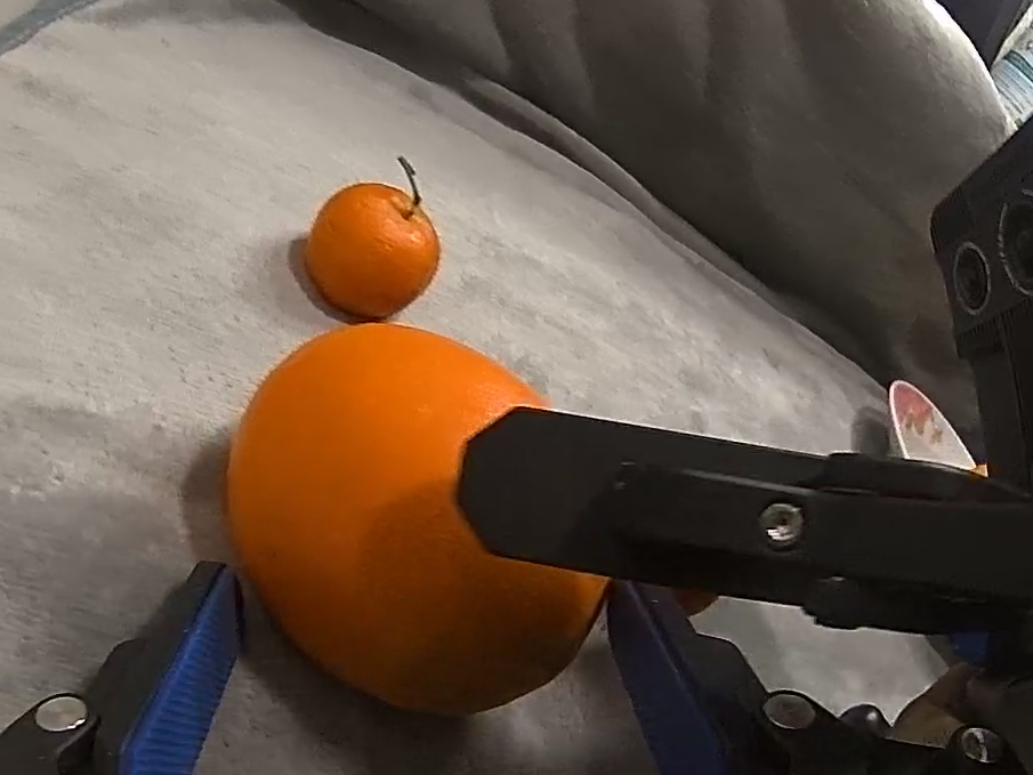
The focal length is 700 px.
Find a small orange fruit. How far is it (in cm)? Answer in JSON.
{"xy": [372, 242], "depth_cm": 17.7}
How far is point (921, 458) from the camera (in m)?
0.353
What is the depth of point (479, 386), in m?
0.114
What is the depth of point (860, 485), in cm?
6.7
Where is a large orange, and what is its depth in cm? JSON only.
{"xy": [360, 557], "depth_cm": 9.9}
